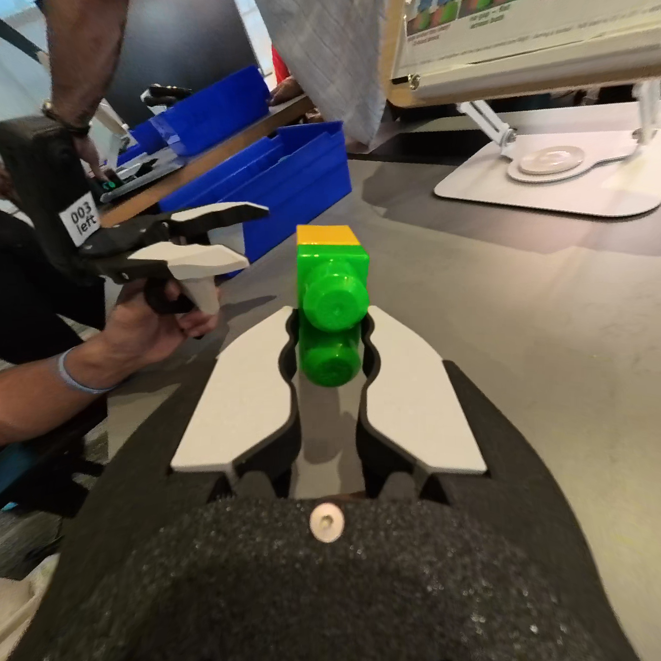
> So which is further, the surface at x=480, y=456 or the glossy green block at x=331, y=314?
The glossy green block at x=331, y=314.
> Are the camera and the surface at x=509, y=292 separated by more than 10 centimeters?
Yes.
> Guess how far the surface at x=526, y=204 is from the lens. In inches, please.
Roughly 11.9 inches.
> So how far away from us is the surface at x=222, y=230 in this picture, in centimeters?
Roughly 27.8 centimeters.
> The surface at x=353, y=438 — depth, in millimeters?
Roughly 207 millimeters.
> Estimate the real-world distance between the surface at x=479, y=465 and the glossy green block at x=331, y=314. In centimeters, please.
Roughly 6.9 centimeters.
